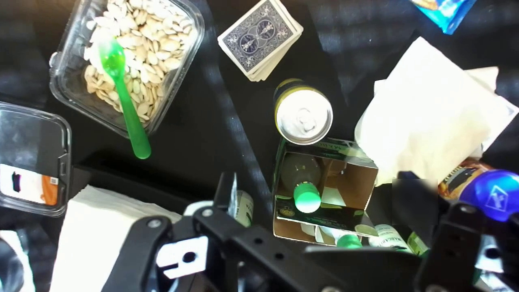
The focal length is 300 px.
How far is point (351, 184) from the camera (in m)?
0.390
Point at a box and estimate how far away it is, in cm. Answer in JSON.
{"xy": [345, 156], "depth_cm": 35.7}
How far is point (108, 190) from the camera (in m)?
0.439
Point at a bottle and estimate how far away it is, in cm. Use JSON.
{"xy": [300, 167], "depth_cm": 34.6}
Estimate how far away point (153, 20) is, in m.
0.354
